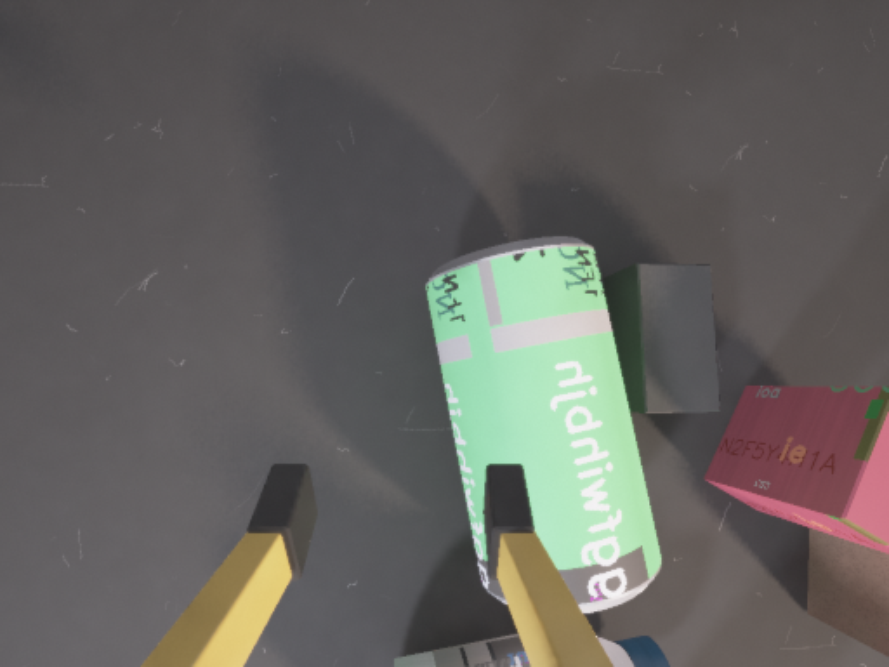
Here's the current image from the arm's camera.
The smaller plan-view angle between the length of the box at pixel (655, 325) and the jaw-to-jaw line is 89°.
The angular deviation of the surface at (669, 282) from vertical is 90°.
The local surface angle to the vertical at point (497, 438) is 47°.
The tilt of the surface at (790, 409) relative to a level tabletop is 90°.
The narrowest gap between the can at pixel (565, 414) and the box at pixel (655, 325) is 0.4 inches.
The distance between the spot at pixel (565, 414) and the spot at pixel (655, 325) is 2.8 inches.
